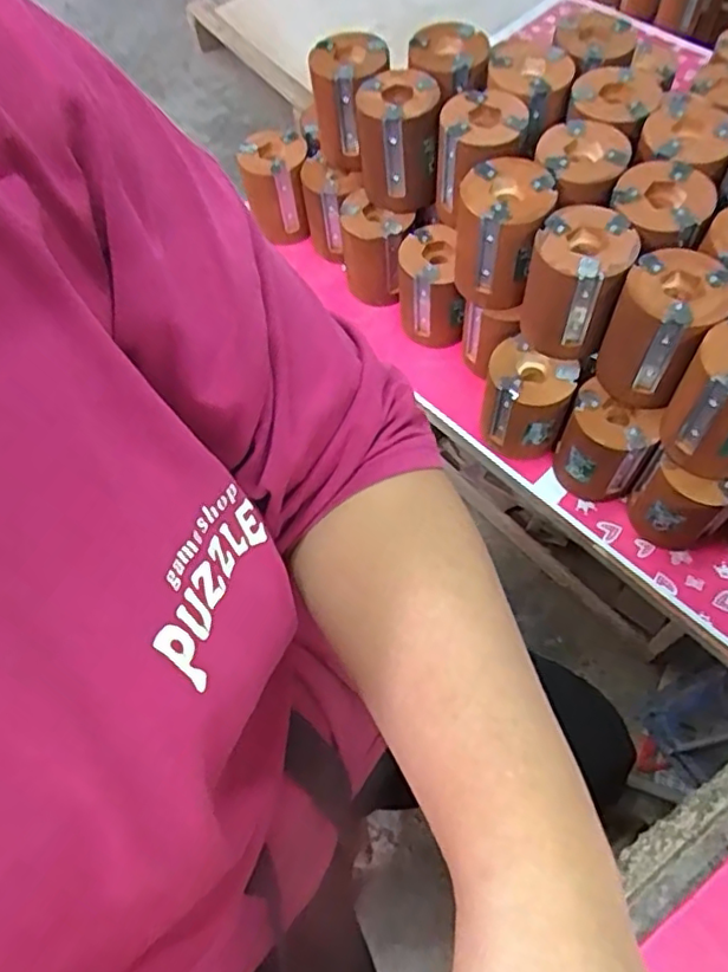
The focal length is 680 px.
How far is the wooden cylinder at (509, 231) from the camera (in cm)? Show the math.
Endpoints: (521, 157), (469, 302)
Actual size: about 13.7 cm
Size in pixels = sqrt((521 - 469)^2 + (302 - 157)^2) = 154 px
Depth = focal length * actual size / size in pixels = 680 * 13.7 / 154 = 60.5 cm
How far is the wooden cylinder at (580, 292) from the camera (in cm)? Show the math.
Endpoints: (604, 207), (541, 354)
Actual size: about 13.6 cm
Size in pixels = sqrt((604 - 541)^2 + (354 - 207)^2) = 160 px
Depth = focal length * actual size / size in pixels = 680 * 13.6 / 160 = 57.8 cm
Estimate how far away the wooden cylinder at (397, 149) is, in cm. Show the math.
Endpoints: (399, 69), (399, 213)
Actual size: about 14.2 cm
Size in pixels = 213 - 69 = 144 px
Depth = focal length * actual size / size in pixels = 680 * 14.2 / 144 = 67.1 cm
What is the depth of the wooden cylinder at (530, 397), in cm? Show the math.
Endpoints: (541, 354), (501, 455)
Actual size: about 10.3 cm
Size in pixels = sqrt((541 - 501)^2 + (455 - 354)^2) = 109 px
Depth = focal length * actual size / size in pixels = 680 * 10.3 / 109 = 64.3 cm
